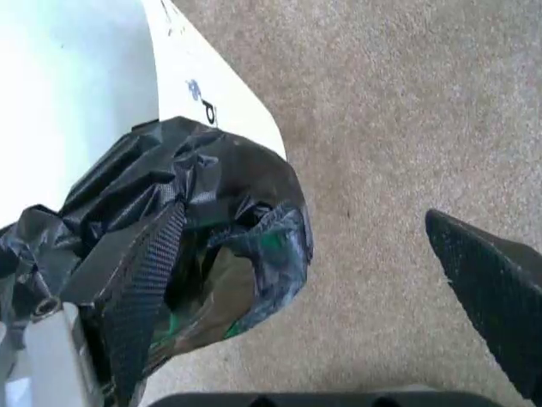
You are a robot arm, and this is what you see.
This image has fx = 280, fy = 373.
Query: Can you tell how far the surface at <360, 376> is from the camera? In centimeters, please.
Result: about 36.7 centimeters
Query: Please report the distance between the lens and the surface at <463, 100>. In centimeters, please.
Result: about 32.4 centimeters
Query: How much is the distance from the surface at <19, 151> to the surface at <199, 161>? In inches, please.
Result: about 10.6 inches
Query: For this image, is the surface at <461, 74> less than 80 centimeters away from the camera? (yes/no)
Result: yes
